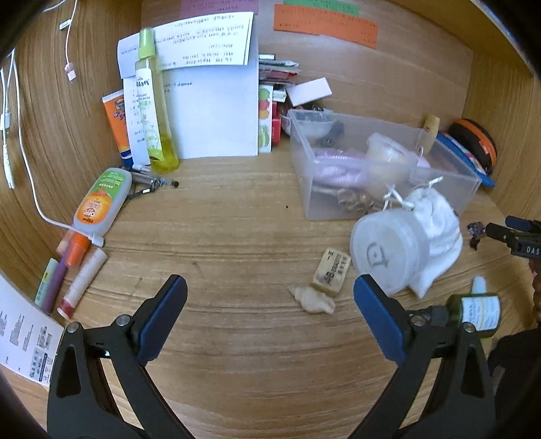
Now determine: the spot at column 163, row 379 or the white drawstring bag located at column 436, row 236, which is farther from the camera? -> the white drawstring bag located at column 436, row 236
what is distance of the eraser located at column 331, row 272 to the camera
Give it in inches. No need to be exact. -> 6 in
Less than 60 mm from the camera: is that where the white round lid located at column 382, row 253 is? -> no
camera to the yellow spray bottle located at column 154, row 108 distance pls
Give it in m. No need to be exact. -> 0.21 m
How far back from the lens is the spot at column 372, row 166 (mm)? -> 165 mm
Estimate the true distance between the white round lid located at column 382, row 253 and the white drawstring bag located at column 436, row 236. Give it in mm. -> 50 mm
